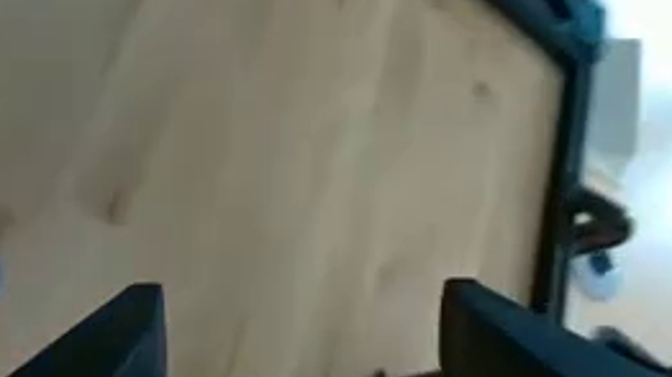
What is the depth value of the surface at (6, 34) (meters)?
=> 0.425
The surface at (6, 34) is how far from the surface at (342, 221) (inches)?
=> 9.5
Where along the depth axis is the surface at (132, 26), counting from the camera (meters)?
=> 0.479
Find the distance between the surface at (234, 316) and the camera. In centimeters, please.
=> 47.6
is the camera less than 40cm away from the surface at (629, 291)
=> no
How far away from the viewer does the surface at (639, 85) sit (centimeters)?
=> 84.3
